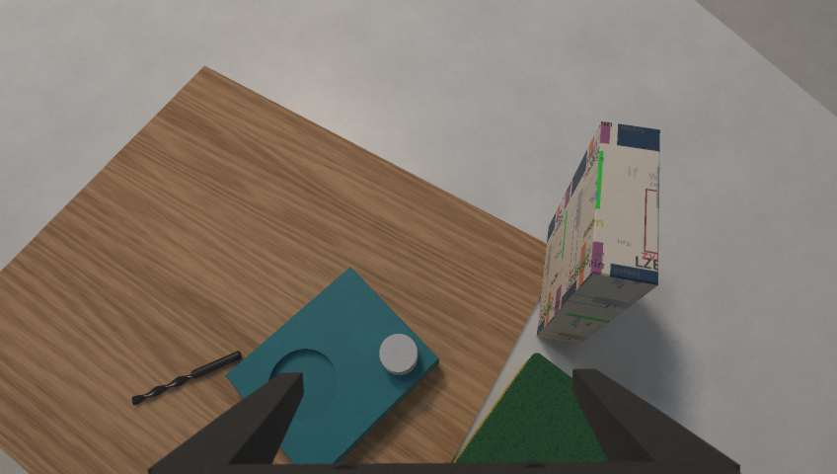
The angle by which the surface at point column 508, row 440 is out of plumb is 90°.
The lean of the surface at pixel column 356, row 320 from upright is 90°.
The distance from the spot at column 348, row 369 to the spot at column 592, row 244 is 0.158 meters.
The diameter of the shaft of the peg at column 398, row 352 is 0.022 meters.
